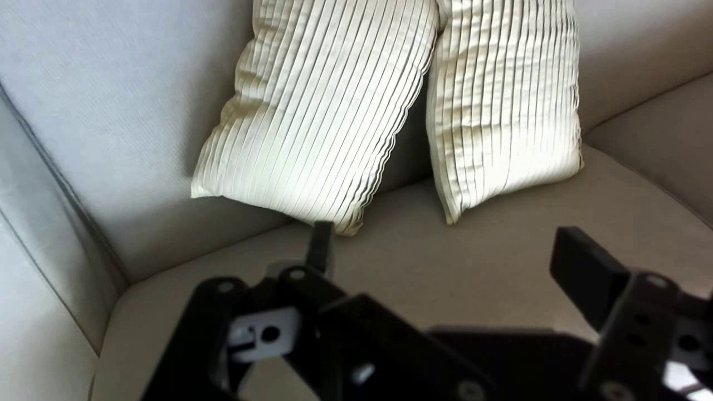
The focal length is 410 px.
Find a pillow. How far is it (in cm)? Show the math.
Position in the image: (335, 59)
Endpoints: (236, 70), (398, 129)
Size in the image = sqrt((398 - 236)^2 + (129 - 70)^2) = 172 px
Real size: about 24.4 cm
Depth = focal length * real size / size in the image = 410 * 24.4 / 172 = 58.2 cm
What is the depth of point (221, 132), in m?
0.593
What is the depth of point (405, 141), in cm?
72.3
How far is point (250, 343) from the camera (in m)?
0.114
